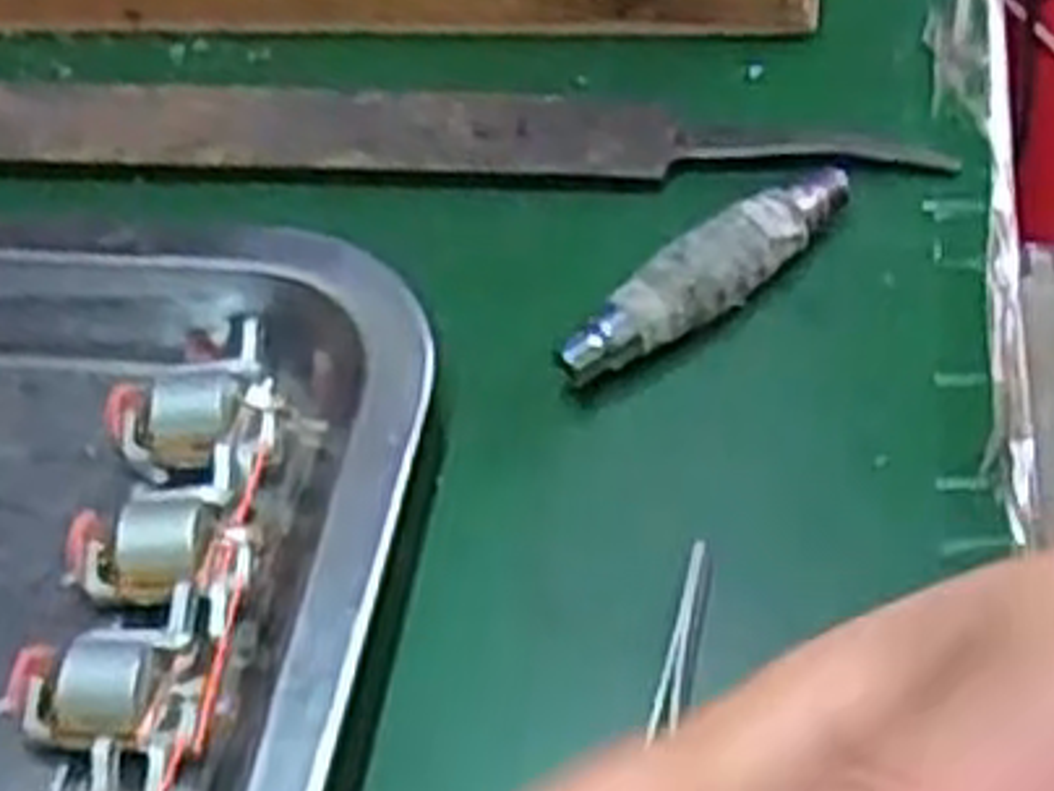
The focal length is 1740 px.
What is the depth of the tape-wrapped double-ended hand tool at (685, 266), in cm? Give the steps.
Edge pixels: (559, 370), (848, 183)
Actual size across the view ≈ 6.8 cm
Apparent size = sqrt((848 - 559)^2 + (370 - 183)^2) = 344 px
Depth = focal length * actual size / apparent size = 1740 * 6.8 / 344 = 34.4 cm
